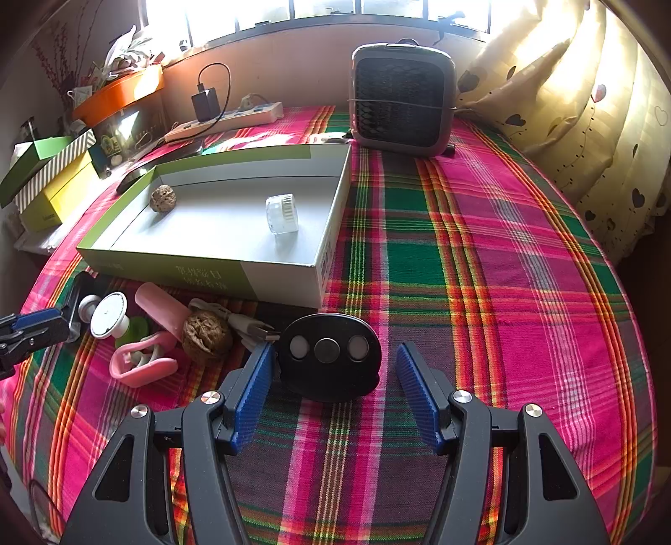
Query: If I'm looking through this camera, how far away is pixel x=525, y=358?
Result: Close to 4.5 inches.
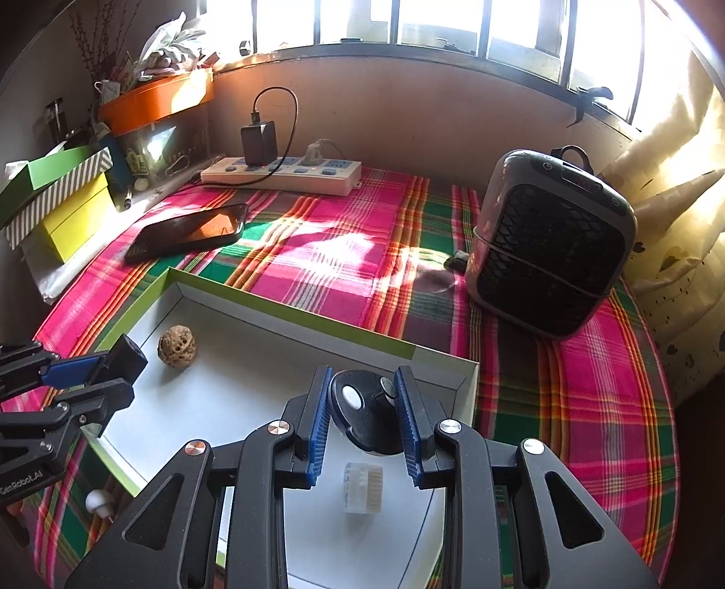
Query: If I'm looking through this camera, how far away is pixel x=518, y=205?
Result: Close to 5.9 inches.
